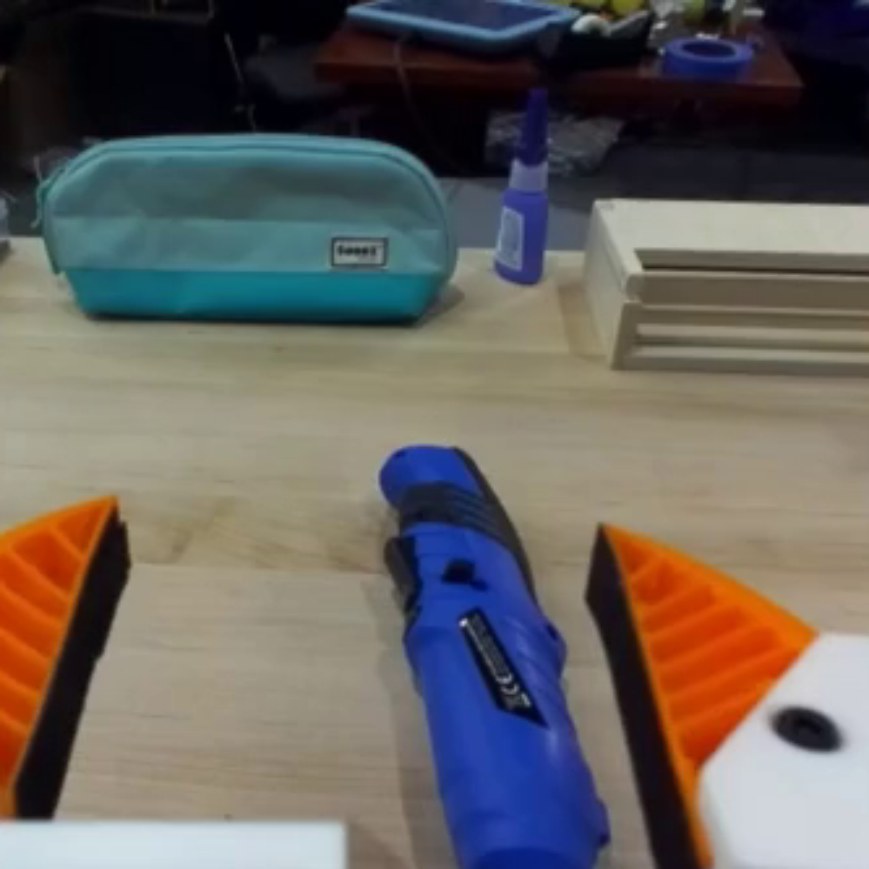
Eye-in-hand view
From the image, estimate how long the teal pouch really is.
24.1 centimeters.
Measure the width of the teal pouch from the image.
10.5 centimeters.
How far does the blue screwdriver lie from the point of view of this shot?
31.1 centimeters.
